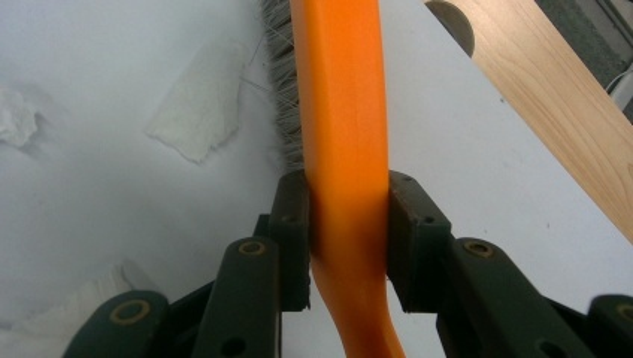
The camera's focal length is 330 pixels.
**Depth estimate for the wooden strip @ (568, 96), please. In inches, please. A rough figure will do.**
10 inches

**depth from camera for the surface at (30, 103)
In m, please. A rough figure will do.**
0.13 metres

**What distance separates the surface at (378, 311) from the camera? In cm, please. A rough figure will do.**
9 centimetres

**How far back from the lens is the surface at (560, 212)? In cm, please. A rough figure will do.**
21 centimetres

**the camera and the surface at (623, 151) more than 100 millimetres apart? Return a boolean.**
true

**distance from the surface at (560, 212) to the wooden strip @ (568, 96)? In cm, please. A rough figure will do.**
10 centimetres

